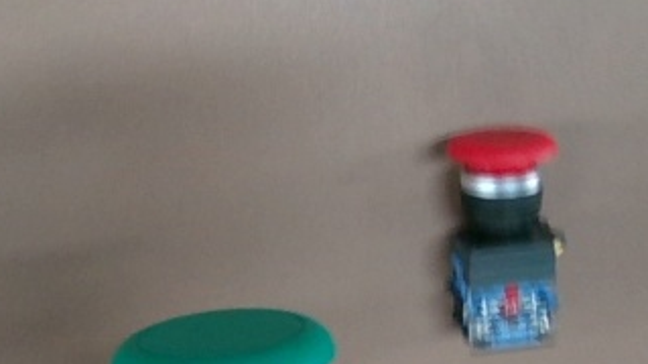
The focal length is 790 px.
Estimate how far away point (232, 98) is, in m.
0.279
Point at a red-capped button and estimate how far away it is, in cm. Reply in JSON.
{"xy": [490, 149], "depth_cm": 27.0}
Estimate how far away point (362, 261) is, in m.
0.301
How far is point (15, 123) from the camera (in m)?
0.277
